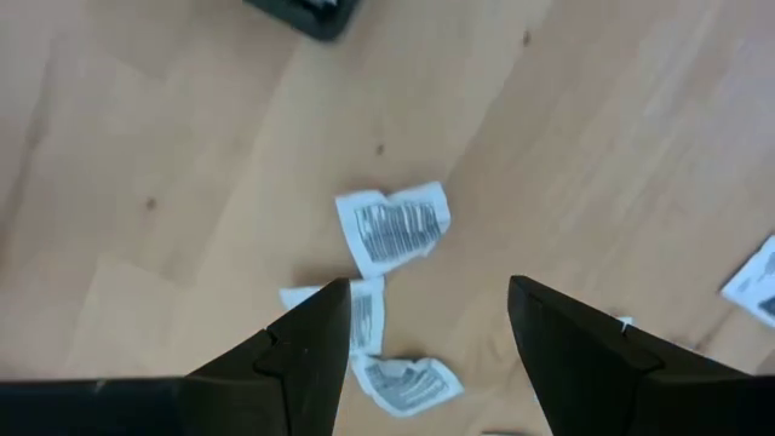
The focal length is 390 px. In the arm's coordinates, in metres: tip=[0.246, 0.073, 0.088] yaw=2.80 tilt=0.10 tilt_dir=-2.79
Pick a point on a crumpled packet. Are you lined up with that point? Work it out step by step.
Crumpled packet: pixel (392, 228)
Spot straight below the gripper: (397, 210)
Offset right in the image ≈ -0.003 m
Offset up in the image ≈ -0.010 m
Image right, in the arm's axes = (cos(yaw), sin(yaw)) = (cos(2.80), sin(2.80)) = (-0.942, 0.335)
Image up, in the arm's axes = (-sin(yaw), cos(yaw)) = (-0.335, -0.942)
Move = offset right × image right + offset up × image up = -0.003 × (-0.942, 0.335) + (-0.010) × (-0.335, -0.942) = (0.006, 0.008) m
Target = tip + move = (0.246, 0.073) + (0.006, 0.008) = (0.252, 0.081) m
Length of the move = √(0.006² + 0.008²) = 0.010 m
Lined up (within 0.02 m)? 0.010 < 0.02, so yes
